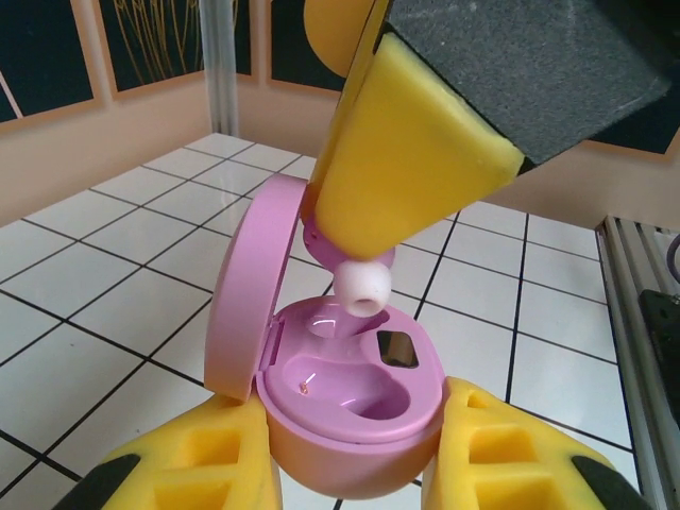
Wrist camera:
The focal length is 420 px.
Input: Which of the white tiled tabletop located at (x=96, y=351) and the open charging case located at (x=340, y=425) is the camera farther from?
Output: the white tiled tabletop
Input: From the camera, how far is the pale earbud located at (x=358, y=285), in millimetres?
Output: 85mm
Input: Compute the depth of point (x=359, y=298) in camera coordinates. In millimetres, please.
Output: 85mm
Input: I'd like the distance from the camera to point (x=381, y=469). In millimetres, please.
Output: 73mm
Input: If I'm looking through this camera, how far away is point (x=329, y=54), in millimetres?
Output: 726mm
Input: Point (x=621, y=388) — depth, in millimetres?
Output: 387mm
